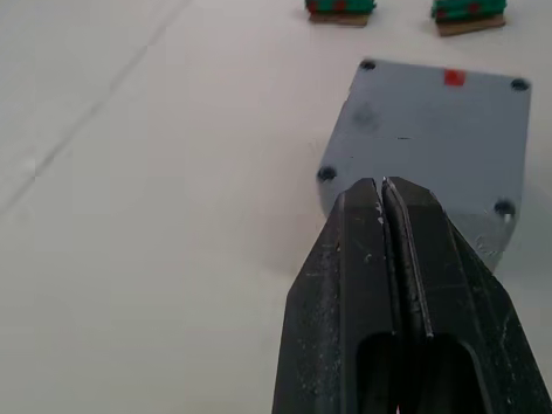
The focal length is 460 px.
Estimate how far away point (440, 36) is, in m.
0.293
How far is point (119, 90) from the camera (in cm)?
30.3
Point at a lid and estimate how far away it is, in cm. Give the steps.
Position in the image: (440, 128)
Opposite edges: (338, 118), (523, 179)
Size in pixels = sqrt((523 - 338)^2 + (179 - 118)^2) = 195 px
Actual size: about 7.4 cm
Depth = focal length * actual size / size in pixels = 460 * 7.4 / 195 = 17.5 cm
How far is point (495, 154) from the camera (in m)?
0.170
